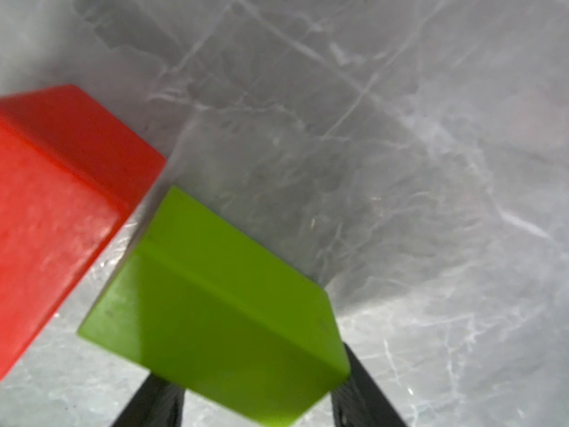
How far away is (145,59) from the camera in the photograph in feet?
0.221

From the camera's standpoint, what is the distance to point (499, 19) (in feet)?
0.258

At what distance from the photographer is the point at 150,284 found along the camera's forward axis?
6.2 cm

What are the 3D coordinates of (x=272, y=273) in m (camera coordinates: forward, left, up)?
(0.087, 0.004, -0.016)

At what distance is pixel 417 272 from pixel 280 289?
52 millimetres

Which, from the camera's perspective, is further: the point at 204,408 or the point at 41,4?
the point at 204,408

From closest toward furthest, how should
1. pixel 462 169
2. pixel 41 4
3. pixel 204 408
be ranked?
pixel 41 4
pixel 462 169
pixel 204 408

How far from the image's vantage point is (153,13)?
0.064 m

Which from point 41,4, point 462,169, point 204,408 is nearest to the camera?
point 41,4

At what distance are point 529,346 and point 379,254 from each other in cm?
7.8

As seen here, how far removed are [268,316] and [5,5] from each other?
91 mm

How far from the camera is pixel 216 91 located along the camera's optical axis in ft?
0.241

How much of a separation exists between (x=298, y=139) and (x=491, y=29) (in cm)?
5.3

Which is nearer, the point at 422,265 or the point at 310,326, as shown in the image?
the point at 310,326

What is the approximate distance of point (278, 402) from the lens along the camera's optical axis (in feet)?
0.263

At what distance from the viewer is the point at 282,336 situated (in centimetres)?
7.2

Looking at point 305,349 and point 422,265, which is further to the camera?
point 422,265

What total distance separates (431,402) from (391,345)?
39mm

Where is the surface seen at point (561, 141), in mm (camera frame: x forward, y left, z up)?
(96, -79, 20)

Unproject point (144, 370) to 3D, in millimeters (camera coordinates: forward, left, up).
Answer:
(111, 54, -55)

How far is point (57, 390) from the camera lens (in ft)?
0.357

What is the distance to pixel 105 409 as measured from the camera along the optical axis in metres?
0.116

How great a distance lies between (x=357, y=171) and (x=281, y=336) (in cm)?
4.7
